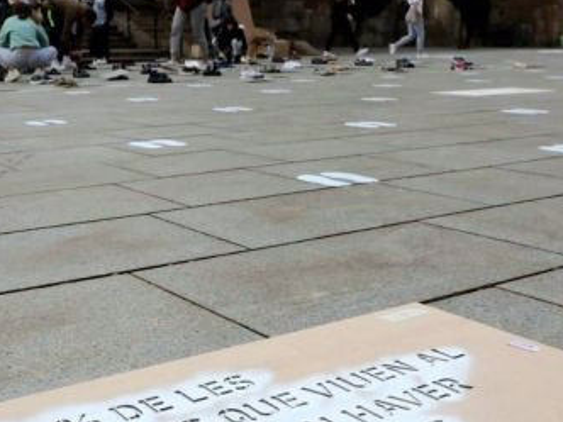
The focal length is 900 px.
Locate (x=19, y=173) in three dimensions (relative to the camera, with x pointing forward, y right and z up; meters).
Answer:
(5.83, -1.72, 0.24)

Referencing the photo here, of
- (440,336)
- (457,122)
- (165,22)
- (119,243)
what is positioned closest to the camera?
(440,336)

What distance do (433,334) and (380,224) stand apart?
1.57 metres

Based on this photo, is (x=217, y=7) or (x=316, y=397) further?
(x=217, y=7)

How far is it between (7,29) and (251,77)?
4085 mm

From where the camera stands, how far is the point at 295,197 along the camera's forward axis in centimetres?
501

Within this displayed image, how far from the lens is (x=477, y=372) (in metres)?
2.52

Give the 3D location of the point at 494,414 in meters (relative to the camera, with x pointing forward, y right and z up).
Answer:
(2.26, 0.53, -0.51)

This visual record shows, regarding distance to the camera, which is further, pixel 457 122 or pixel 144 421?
pixel 457 122

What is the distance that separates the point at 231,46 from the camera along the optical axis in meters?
19.4

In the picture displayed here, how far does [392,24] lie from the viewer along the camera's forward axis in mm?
28855

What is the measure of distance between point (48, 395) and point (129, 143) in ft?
16.7

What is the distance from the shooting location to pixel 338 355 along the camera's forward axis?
8.70 feet

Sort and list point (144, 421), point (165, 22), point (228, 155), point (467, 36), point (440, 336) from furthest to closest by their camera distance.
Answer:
point (467, 36) → point (165, 22) → point (228, 155) → point (440, 336) → point (144, 421)

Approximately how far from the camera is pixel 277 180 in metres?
5.53

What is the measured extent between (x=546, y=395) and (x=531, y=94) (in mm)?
10085

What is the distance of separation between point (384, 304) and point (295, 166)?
117 inches

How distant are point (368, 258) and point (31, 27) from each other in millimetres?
12185

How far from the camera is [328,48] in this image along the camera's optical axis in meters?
24.2

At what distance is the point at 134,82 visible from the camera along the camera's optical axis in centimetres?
1451

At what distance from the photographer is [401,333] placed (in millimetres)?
2838

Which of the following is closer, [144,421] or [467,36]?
[144,421]

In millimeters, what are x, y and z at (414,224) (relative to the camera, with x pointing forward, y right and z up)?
(4363, 638, -66)
